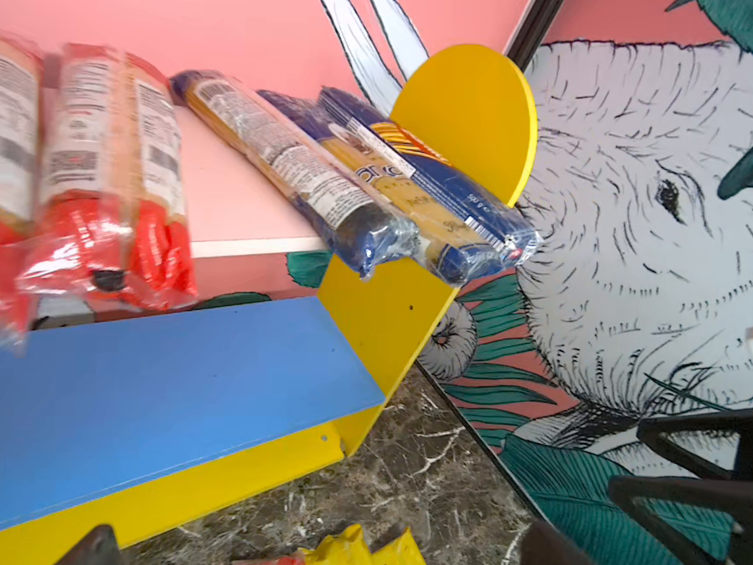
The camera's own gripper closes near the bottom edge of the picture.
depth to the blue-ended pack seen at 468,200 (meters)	0.387
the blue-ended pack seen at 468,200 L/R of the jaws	right
